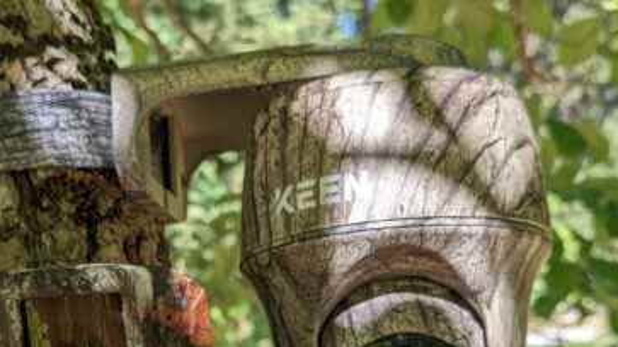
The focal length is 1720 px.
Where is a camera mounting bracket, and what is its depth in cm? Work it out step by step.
Pixel: (227, 108)
Endpoints: (114, 148), (452, 46)
Size in pixels = √((452 - 114)² + (148 - 46)²) = 353 px
True size ≈ 11.2 cm
Distance = focal length × true size / size in pixels = 1720 × 11.2 / 353 = 54.6 cm
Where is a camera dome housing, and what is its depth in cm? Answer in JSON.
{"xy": [395, 257], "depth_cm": 51.5}
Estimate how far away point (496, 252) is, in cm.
52.3
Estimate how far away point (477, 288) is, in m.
0.519
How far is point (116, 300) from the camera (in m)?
0.495
